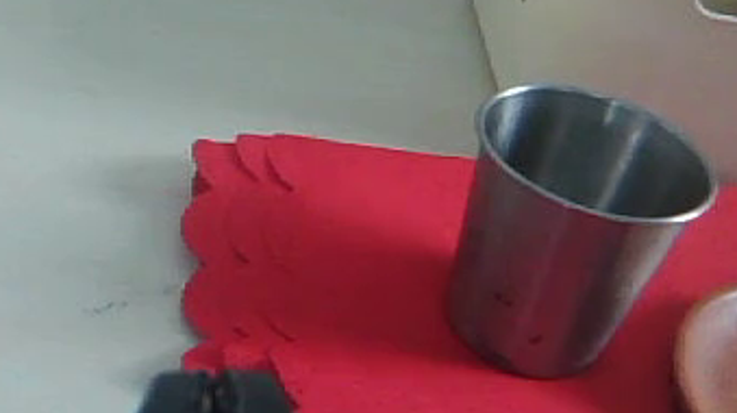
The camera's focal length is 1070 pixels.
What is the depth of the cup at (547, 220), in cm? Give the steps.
Actual size ≈ 9.5 cm
Edges: (461, 336), (635, 104)
Size in the image = √((635 - 461)² + (336 - 104)²) = 290 px
Depth = focal length · actual size / size in the image = 1070 · 9.5 / 290 = 35.1 cm
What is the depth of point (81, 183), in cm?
42.4
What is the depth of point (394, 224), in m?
0.41
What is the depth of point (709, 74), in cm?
42.2
